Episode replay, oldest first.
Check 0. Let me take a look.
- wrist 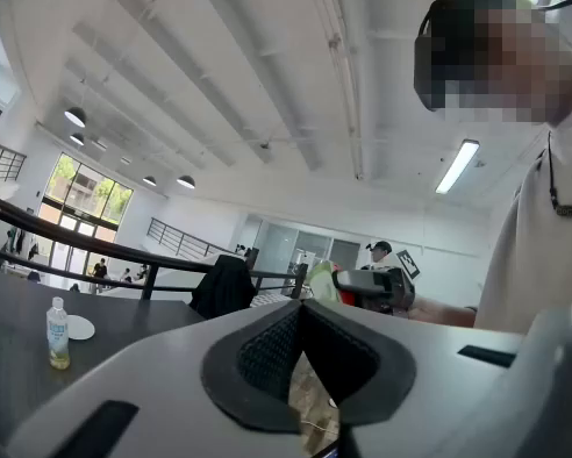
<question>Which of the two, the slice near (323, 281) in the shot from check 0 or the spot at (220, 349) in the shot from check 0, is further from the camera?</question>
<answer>The slice near (323, 281) in the shot from check 0.</answer>
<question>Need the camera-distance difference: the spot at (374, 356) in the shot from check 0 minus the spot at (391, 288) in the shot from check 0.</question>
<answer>About -18.9cm.</answer>
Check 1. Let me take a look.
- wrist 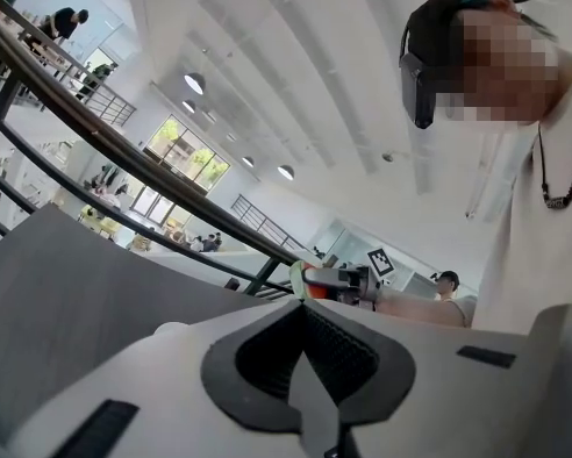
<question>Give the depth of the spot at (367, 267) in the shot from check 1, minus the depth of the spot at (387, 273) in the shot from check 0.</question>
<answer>4.6cm.</answer>
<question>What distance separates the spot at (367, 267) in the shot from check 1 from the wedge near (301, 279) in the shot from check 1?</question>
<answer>About 12.5cm.</answer>
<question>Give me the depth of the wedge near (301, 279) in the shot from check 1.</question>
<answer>About 30.1cm.</answer>
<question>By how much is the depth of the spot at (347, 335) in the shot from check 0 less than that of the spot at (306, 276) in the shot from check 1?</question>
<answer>21.8cm.</answer>
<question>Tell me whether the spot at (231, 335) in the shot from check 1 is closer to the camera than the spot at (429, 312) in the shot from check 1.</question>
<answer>Yes.</answer>
